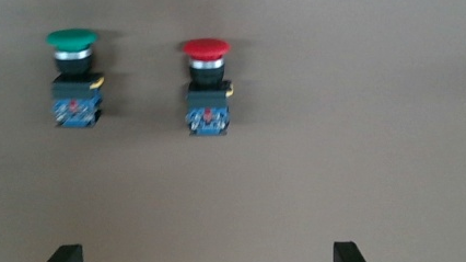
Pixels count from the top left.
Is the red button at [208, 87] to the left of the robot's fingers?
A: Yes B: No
A

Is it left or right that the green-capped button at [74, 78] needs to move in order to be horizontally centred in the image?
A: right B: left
A

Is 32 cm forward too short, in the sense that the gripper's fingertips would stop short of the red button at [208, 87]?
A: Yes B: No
B

